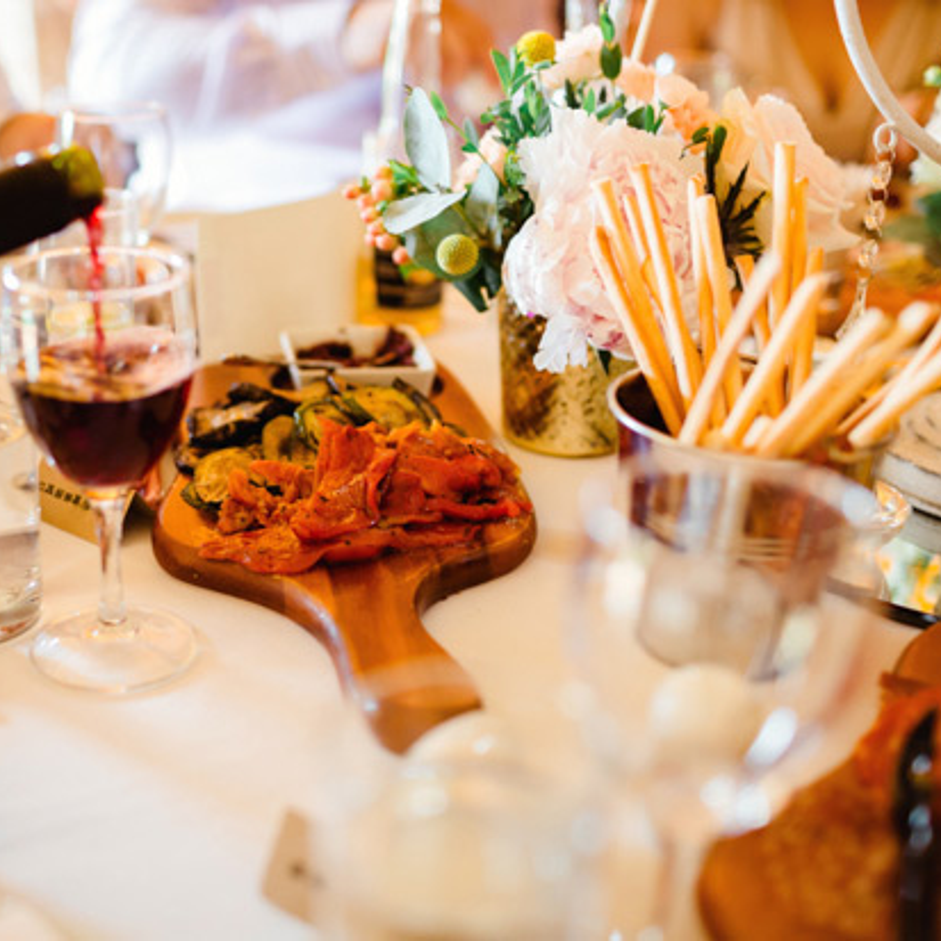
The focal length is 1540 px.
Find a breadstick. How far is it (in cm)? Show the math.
Location: (666, 285)
Opposite edges: (639, 165), (691, 404)
Apparent size = sqrt((691 - 639)^2 + (404 - 165)^2) = 245 px
Actual size ≈ 10.5 cm
Distance from the camera = focal length * actual size / apparent size = 1540 * 10.5 / 245 = 66.0 cm
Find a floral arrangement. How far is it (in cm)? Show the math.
Location: (557, 176)
Opposite edges: (361, 208), (821, 149)
Apparent size = sqrt((821 - 361)^2 + (208 - 149)^2) = 464 px
Actual size ≈ 22.7 cm
Distance from the camera = focal length * actual size / apparent size = 1540 * 22.7 / 464 = 75.3 cm
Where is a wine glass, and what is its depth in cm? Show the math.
Location: (105, 429)
Opposite edges: (87, 251), (119, 693)
Apparent size = sqrt((119 - 87)^2 + (693 - 251)^2) = 443 px
Actual size ≈ 18.0 cm
Distance from the camera = focal length * actual size / apparent size = 1540 * 18.0 / 443 = 62.6 cm
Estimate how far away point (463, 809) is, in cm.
44.8
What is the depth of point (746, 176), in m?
0.740
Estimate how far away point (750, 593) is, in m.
0.528
